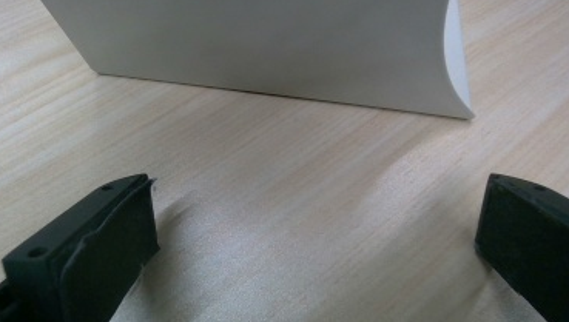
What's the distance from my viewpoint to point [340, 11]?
Maybe 0.09 meters.
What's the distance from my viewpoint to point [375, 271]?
Maybe 0.10 meters.
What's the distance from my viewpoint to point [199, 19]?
Maybe 0.10 meters.
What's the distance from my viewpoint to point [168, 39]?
Maybe 0.11 meters.
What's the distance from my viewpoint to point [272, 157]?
Maybe 0.11 meters.
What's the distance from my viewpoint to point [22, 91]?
Maybe 0.13 meters.
